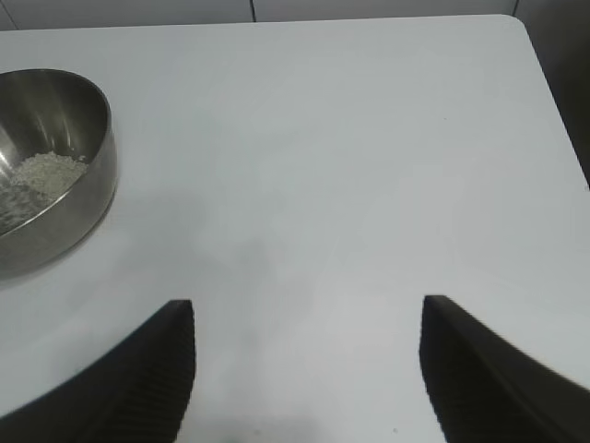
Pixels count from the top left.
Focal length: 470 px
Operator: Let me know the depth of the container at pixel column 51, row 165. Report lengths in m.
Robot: 0.459 metres
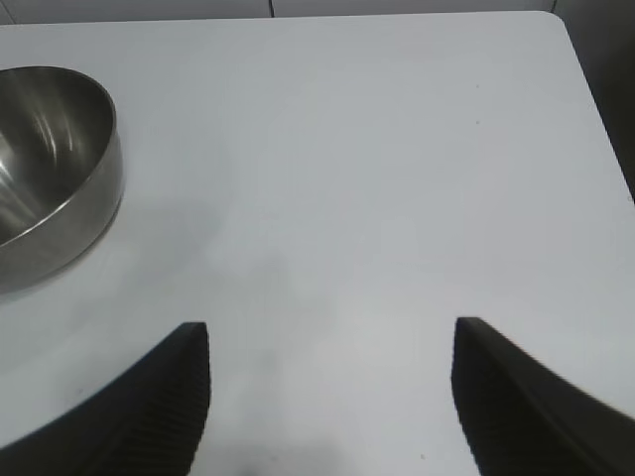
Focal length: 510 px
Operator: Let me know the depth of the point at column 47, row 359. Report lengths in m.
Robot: 0.348 metres
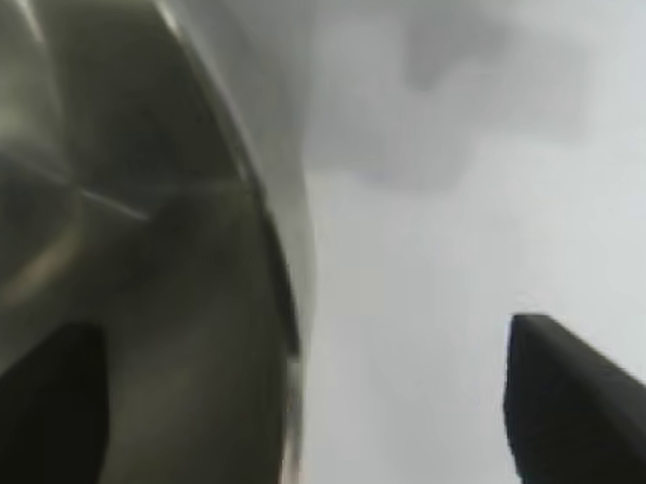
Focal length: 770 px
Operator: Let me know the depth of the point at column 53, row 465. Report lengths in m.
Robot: 0.100 metres
